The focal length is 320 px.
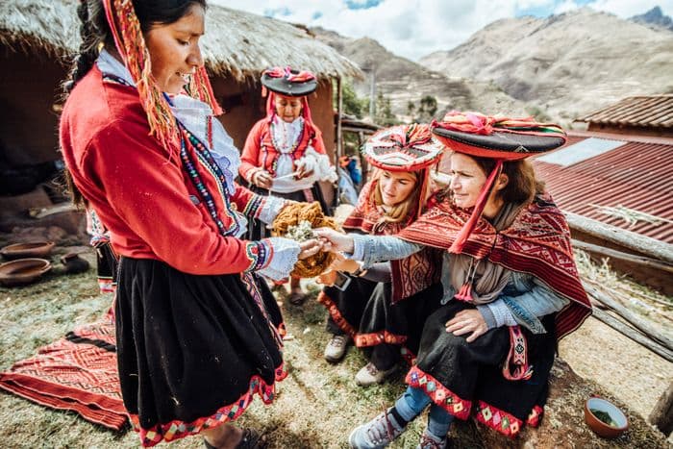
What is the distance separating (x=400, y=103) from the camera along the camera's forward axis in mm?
41094

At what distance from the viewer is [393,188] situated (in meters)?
2.19

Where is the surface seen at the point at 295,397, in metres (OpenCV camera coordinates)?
(-0.31, 1.31, 2.44)

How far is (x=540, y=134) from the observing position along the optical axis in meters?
1.54

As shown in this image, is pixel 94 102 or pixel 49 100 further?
pixel 49 100

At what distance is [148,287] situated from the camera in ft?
4.22

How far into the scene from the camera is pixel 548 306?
175 centimetres

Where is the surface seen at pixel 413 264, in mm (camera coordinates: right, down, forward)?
(536, 280, 2221)

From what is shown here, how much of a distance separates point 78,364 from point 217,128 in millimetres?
2443

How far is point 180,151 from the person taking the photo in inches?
46.9

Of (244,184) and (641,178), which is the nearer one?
(244,184)

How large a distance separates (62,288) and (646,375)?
668cm

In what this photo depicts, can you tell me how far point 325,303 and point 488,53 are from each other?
9046 cm

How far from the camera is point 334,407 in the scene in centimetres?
236

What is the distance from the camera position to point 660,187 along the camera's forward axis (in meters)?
7.11

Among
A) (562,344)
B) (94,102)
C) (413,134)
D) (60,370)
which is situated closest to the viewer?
(94,102)

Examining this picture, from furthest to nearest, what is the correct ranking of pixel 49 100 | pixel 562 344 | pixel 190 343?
pixel 49 100
pixel 562 344
pixel 190 343

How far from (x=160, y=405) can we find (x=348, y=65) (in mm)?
7566

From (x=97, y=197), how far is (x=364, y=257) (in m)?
1.34

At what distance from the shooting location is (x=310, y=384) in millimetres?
2559

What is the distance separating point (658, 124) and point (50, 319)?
572 inches

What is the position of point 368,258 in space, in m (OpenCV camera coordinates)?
(0.20, 0.21, 1.96)

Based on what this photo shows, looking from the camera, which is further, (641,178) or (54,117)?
(641,178)
